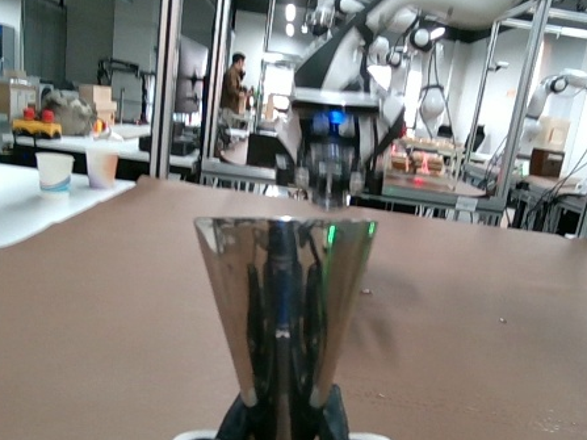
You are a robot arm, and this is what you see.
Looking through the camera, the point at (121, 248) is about 29.5 inches away.
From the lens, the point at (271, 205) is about 48.0 inches away.
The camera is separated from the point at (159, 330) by 20.2 inches.
